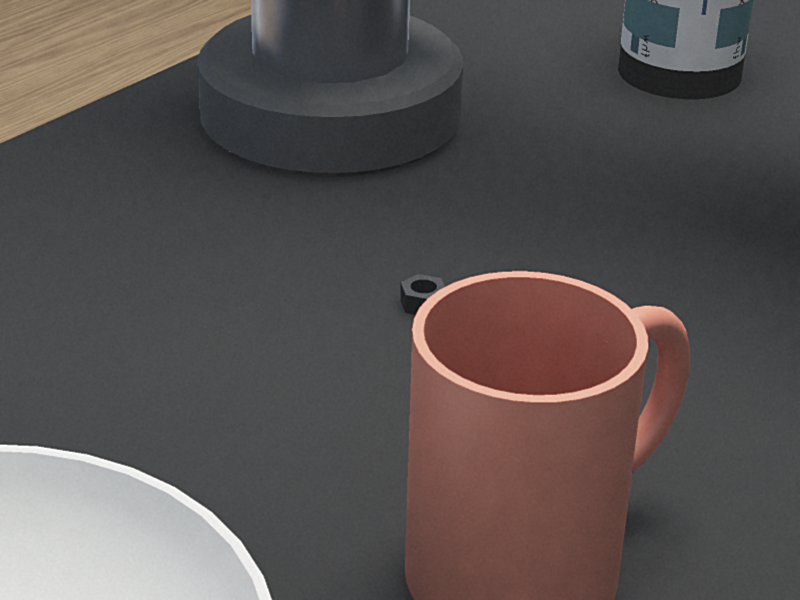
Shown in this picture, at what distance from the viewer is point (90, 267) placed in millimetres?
638

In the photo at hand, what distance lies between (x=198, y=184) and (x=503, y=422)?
12.18 inches

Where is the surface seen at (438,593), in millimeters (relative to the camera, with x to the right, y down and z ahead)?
(11, 85, 467)

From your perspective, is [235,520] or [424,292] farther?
[424,292]

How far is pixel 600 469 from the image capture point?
0.44 meters

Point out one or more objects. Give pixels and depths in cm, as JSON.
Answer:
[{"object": "mug", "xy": [530, 457], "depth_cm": 42.8}]

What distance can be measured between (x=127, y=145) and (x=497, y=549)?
13.72 inches

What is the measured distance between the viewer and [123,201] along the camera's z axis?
0.68 meters

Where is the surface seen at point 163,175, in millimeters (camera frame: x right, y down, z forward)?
(-104, -55, 704)

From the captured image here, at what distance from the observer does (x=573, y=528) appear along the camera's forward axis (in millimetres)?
445

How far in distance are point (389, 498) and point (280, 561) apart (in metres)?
0.05

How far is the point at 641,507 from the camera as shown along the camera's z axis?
0.52 metres

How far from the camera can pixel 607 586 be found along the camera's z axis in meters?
0.47

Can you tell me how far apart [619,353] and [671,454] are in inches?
3.71

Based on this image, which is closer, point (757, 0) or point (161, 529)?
point (161, 529)

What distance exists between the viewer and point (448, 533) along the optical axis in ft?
1.48

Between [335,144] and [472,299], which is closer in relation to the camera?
[472,299]

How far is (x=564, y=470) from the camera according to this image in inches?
16.99
